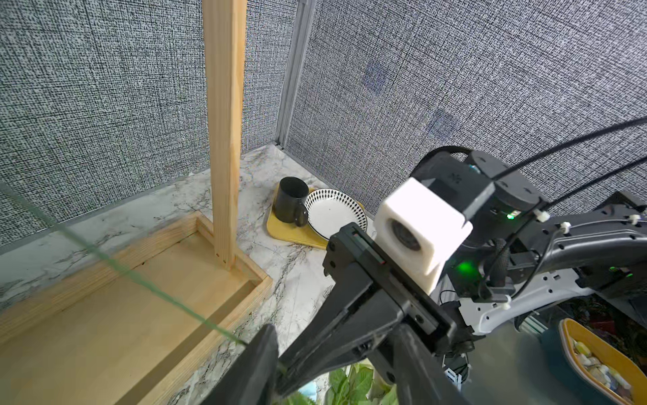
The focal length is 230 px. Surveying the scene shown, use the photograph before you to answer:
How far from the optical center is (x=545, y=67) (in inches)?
18.48

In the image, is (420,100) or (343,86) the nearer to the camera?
(420,100)

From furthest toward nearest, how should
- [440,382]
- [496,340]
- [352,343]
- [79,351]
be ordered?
[496,340]
[79,351]
[352,343]
[440,382]

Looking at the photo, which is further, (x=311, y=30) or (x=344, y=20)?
(x=311, y=30)

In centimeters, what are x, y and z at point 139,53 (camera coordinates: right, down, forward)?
(-36.8, -27.5, 43.4)

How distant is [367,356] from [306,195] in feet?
1.514

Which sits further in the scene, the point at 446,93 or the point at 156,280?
the point at 446,93

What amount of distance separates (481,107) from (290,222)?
0.553 m

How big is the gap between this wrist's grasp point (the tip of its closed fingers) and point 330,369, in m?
0.065

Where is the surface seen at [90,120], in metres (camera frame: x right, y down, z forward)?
(-0.459, -0.154, 0.431)

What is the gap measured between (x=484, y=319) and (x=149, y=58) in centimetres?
80.0

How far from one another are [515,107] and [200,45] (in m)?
0.731

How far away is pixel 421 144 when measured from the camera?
65.8cm

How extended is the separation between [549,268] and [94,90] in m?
0.762

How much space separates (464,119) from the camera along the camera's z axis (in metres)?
0.582

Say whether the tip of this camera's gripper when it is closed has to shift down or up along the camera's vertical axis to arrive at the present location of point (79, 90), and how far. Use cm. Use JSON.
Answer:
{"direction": "up", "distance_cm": 24.1}

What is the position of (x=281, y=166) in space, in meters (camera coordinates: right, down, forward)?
(-0.171, -0.132, 0.790)

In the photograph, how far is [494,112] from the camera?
544 mm

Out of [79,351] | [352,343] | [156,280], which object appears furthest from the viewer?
[156,280]

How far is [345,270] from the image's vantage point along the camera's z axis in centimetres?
15.5

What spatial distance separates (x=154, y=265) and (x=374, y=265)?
0.486 meters

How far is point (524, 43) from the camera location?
1.548ft

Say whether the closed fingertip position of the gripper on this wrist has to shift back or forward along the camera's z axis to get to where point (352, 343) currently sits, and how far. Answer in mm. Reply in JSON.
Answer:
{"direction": "forward", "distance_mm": 37}

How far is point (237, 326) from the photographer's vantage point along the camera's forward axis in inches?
17.07

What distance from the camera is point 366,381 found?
0.444 metres

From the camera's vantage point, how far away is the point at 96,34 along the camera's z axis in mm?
376

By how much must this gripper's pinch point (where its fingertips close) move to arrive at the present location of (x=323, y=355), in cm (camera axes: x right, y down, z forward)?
(-0.4, 3.0, 3.6)
